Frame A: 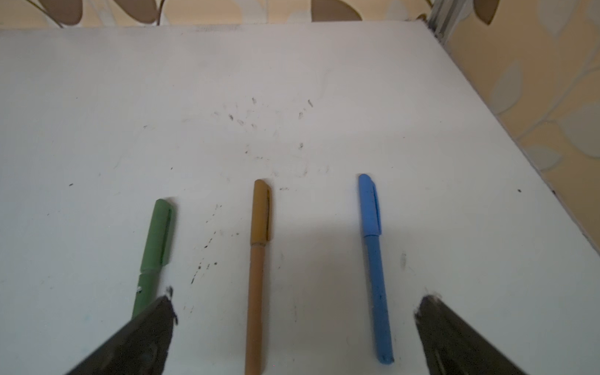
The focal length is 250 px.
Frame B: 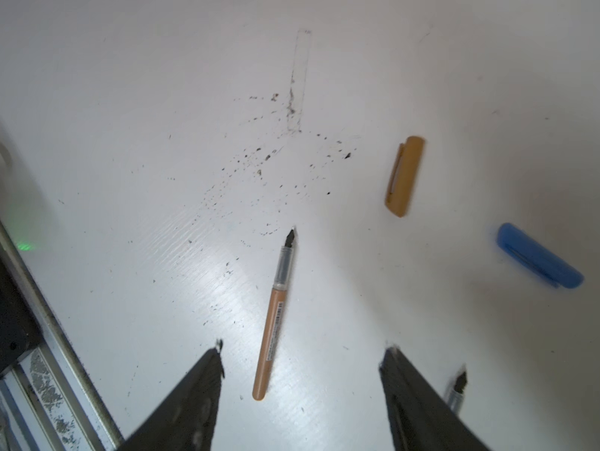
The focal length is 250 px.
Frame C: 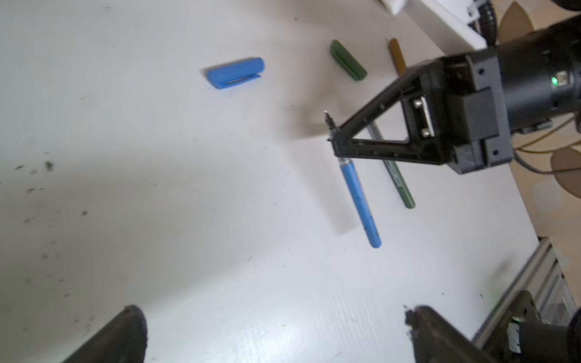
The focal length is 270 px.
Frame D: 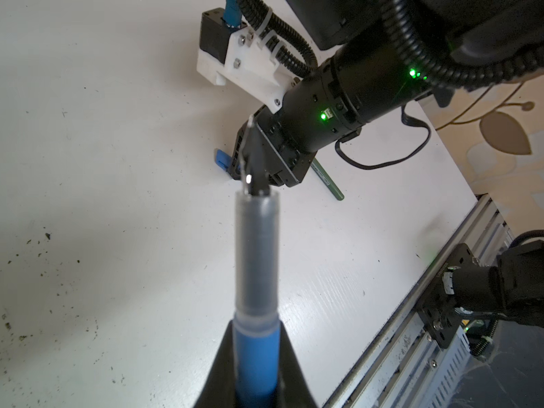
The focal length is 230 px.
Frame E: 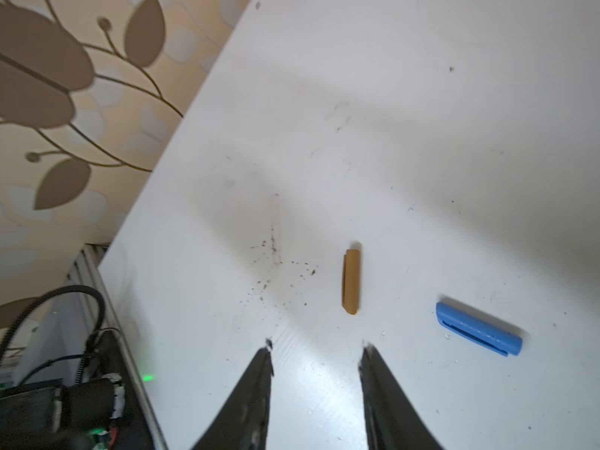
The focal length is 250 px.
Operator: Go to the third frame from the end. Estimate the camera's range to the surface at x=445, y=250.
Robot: Approximately 369 millimetres
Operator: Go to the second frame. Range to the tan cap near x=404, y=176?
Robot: Approximately 191 millimetres
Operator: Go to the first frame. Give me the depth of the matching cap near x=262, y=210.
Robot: Approximately 219 millimetres
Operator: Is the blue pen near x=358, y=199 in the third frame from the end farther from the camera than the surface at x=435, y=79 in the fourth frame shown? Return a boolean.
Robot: True
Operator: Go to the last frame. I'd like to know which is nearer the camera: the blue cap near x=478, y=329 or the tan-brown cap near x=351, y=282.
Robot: The blue cap
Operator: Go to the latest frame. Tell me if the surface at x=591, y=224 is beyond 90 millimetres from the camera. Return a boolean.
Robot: True
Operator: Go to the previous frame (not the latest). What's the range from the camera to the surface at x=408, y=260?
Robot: Approximately 390 millimetres
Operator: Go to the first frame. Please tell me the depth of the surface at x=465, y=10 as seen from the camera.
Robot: Approximately 417 millimetres
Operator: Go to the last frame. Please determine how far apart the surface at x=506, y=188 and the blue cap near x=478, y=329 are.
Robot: Approximately 111 millimetres
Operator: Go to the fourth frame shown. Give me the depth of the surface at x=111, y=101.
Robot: Approximately 243 millimetres
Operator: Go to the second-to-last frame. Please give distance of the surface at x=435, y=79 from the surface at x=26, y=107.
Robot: Approximately 337 millimetres
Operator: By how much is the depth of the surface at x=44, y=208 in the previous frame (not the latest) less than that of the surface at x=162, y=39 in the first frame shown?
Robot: 183 millimetres
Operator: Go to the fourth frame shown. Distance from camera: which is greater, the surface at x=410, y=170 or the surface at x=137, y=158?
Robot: The surface at x=410, y=170
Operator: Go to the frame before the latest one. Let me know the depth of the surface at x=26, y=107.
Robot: Approximately 205 millimetres
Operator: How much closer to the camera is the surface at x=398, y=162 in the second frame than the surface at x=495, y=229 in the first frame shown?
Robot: 30 millimetres
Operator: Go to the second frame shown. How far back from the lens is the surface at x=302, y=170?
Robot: Approximately 209 millimetres
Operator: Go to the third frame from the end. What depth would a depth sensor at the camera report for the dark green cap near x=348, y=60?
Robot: Approximately 330 millimetres
